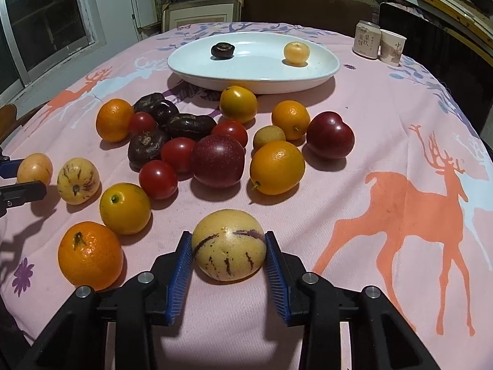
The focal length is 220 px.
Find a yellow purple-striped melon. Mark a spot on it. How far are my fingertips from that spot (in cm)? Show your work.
Where the fingertips would meet: pixel (231, 242), depth ≈ 12.9 cm
Yellow purple-striped melon: pixel (228, 245), depth ≈ 10.2 cm
Ahead = object depth − fingertip depth = 10.2 − 12.9 = -2.7 cm
Right of the fingertips ≈ -0.1 cm
Down from the fingertips ≈ -0.6 cm
Distance = √(ahead² + right² + down²) = √((-2.7)² + (-0.1)² + (-0.6)²) = 2.8 cm
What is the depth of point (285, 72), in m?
0.282
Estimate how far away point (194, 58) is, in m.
0.326
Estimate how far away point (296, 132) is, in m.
0.179
